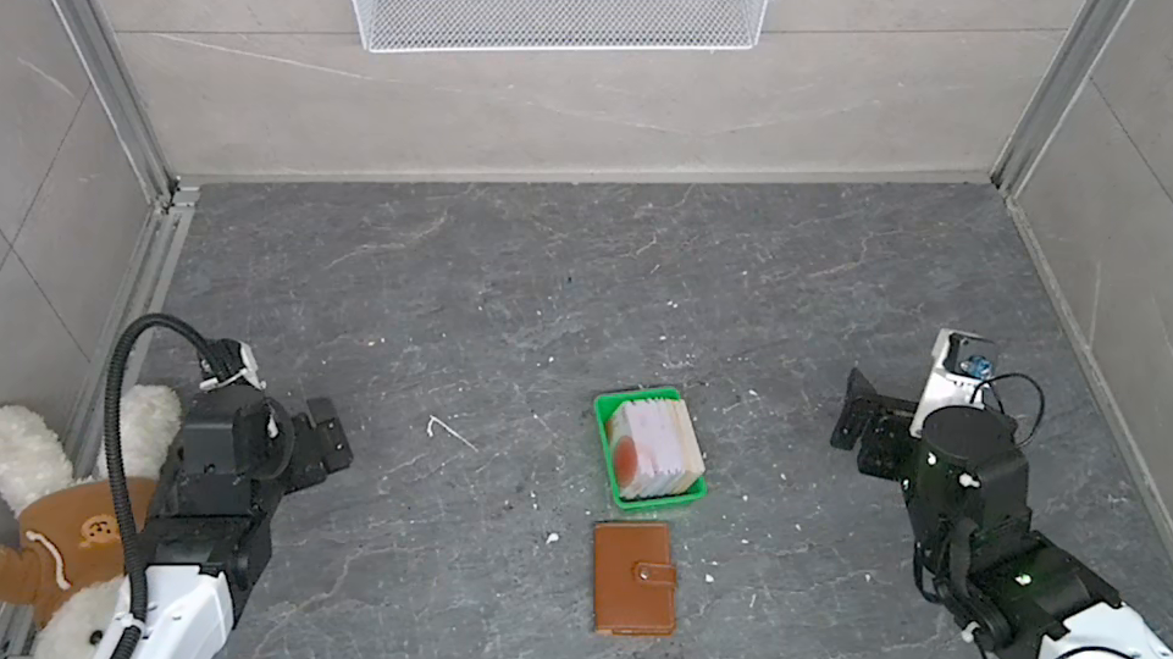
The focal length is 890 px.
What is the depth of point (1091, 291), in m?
1.11
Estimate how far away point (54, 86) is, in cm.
102.0
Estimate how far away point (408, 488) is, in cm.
94.3
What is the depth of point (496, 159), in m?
1.24
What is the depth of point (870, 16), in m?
1.07
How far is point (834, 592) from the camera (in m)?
0.88
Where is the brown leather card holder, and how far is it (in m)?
(634, 575), 0.864 m
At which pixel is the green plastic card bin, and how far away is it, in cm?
(604, 404), 97.6 cm
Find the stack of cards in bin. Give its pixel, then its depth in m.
(654, 443), 0.922 m
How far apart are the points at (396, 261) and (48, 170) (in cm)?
40.9
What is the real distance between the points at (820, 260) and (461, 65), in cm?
52.3
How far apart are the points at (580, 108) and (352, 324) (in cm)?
40.8
